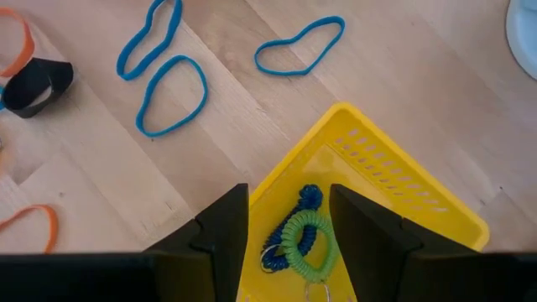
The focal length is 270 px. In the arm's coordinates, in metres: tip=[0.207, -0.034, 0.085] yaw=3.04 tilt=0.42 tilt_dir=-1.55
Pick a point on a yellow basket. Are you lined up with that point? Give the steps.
Yellow basket: at (394, 181)
Where the gripper would land: (288, 181)
Gap right in the picture ≈ 0.070 m
Gap up in the picture ≈ 0.002 m
Picture right, in the arm's axes = (cos(yaw), sin(yaw)) = (cos(3.04), sin(3.04)) = (-0.995, 0.101)
Picture up, in the arm's axes = (-sin(yaw), cos(yaw)) = (-0.101, -0.995)
Move = gap right * picture right + gap up * picture up = 0.070 * (-0.995, 0.101) + 0.002 * (-0.101, -0.995) = (-0.070, 0.005) m
Goal = tip + move = (0.207, -0.034) + (-0.070, 0.005) = (0.137, -0.029) m
Distance to move = sqrt((-0.070)^2 + 0.005^2) = 0.070 m
Lined up (within 0.02 m)? 0.070 >= 0.02, so no
